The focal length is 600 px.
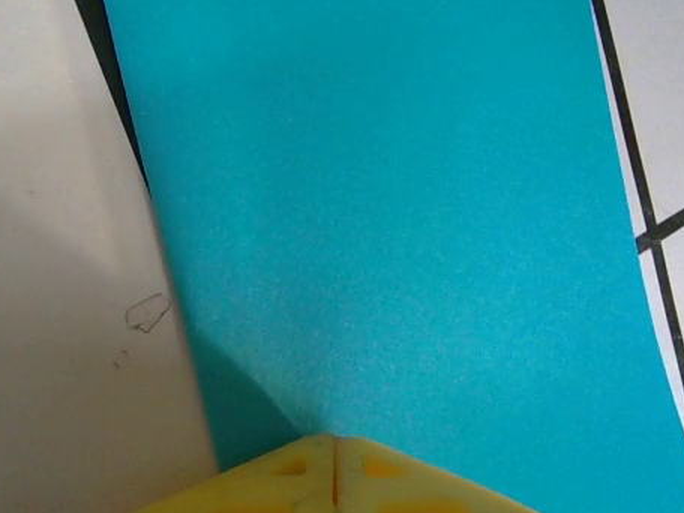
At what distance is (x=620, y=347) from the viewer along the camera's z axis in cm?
12.3

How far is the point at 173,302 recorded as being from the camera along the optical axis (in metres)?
0.077

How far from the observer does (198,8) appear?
7.7 centimetres

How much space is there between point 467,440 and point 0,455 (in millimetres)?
72

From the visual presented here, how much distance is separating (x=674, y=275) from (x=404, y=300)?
73mm

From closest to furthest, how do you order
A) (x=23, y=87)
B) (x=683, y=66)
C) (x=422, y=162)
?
1. (x=23, y=87)
2. (x=422, y=162)
3. (x=683, y=66)

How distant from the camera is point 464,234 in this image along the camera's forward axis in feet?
0.333

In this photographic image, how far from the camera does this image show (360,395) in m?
0.092

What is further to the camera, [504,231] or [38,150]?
[504,231]

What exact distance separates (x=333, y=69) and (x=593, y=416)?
85mm

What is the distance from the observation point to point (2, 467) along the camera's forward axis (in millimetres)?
68

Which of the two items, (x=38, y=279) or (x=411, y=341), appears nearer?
(x=38, y=279)

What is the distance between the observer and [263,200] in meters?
0.083

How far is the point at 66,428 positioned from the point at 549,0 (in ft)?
0.348

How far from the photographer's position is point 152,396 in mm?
76

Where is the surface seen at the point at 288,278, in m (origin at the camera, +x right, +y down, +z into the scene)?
(-0.008, 0.003, 0.085)

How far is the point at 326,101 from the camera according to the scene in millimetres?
87

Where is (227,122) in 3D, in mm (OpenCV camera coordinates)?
(-16, -18, 80)

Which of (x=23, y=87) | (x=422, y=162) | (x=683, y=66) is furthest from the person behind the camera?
(x=683, y=66)

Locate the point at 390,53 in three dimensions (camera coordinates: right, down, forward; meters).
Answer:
(0.008, -0.032, 0.093)

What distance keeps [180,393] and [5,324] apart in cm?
2.3
